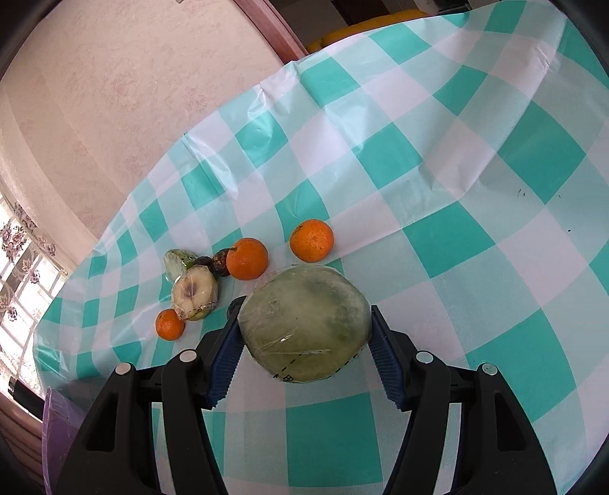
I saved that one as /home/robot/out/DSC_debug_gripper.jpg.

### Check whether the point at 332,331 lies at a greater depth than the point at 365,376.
no

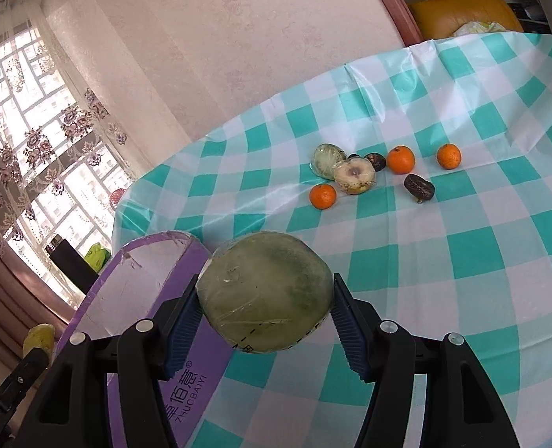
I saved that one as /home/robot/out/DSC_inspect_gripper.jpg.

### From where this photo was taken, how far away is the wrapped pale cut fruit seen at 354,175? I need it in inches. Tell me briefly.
13.2 inches or so.

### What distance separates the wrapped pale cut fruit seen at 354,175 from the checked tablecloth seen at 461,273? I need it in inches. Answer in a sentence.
My estimate is 8.2 inches.

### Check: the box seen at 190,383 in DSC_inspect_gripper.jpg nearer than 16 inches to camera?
yes

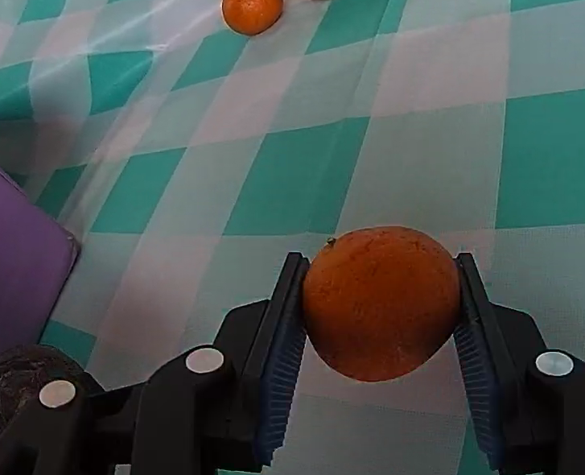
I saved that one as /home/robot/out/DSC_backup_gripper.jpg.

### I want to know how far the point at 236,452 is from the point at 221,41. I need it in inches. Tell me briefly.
About 12.1 inches apart.

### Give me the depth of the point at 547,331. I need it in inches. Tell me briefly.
Roughly 4.6 inches.

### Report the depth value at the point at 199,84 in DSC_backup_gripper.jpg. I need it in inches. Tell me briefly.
12.0 inches, roughly.

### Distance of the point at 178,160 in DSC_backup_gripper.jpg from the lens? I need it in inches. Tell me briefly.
Somewhere near 10.4 inches.

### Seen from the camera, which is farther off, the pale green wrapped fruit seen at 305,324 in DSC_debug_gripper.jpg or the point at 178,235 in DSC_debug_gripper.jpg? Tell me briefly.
the point at 178,235 in DSC_debug_gripper.jpg

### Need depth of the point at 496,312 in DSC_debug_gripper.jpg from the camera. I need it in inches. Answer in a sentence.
I'd say 3.8 inches.

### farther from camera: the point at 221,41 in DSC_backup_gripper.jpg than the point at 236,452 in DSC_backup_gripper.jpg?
yes

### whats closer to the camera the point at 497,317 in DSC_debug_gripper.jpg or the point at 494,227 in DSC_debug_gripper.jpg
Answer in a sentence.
It looks like the point at 497,317 in DSC_debug_gripper.jpg is nearer.

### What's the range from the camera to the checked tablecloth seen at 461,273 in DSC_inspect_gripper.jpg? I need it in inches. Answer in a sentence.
That's 6.8 inches.

